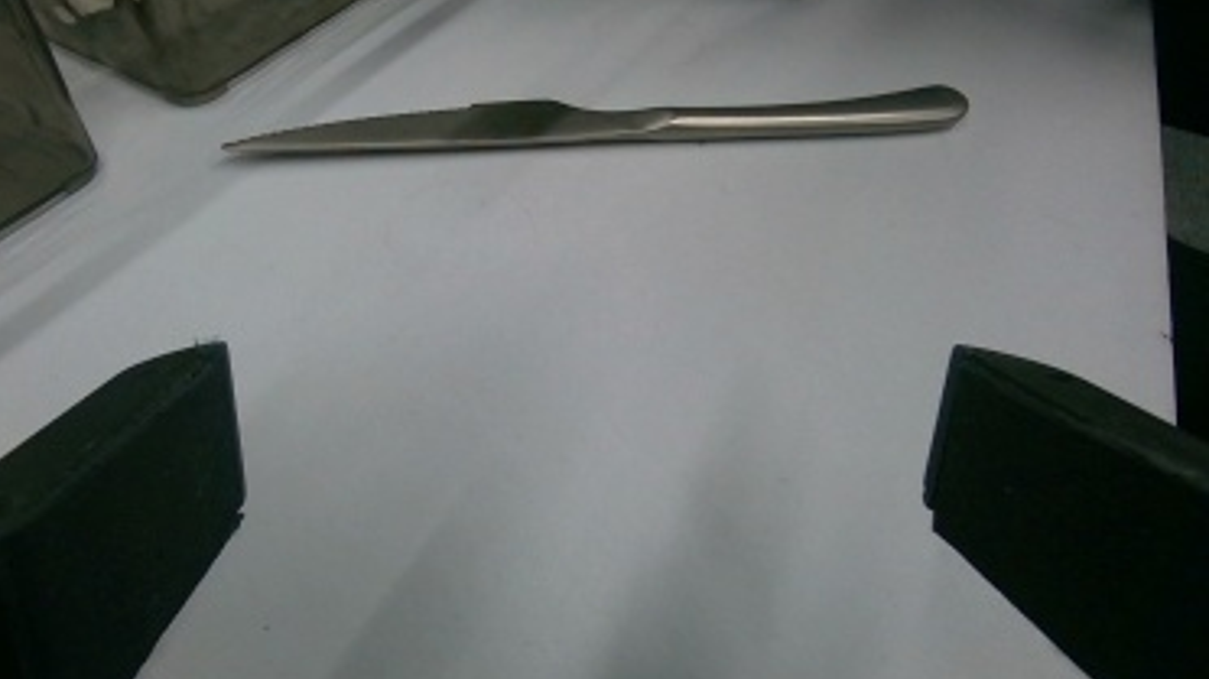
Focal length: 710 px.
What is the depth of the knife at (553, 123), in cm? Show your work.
Real size ≈ 22.3 cm
Endpoints: (264, 134), (965, 108)
Apparent size = √((965 − 264)² + (134 − 108)²) = 701 px
Depth = focal length × real size ÷ apparent size = 710 × 22.3 ÷ 701 = 22.6 cm
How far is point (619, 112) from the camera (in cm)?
21.9
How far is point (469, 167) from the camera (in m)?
0.204
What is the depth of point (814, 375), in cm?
17.0
